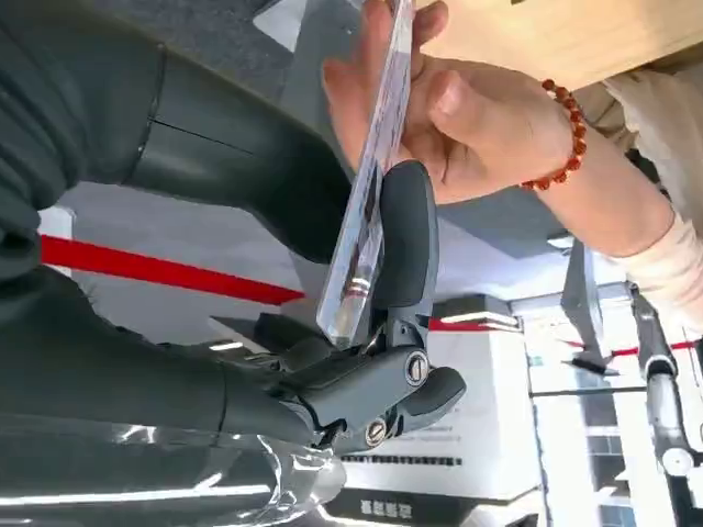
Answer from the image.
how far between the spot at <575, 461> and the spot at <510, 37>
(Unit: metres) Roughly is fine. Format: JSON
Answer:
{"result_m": 4.98}
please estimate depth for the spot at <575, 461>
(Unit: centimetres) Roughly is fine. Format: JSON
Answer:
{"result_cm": 450}
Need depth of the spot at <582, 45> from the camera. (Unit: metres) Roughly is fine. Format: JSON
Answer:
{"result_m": 0.49}
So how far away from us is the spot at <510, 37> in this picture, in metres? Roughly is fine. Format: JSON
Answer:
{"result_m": 0.48}
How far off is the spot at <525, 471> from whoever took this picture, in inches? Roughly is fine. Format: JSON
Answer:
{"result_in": 177}
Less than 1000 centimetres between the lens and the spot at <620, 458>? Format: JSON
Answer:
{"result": true}
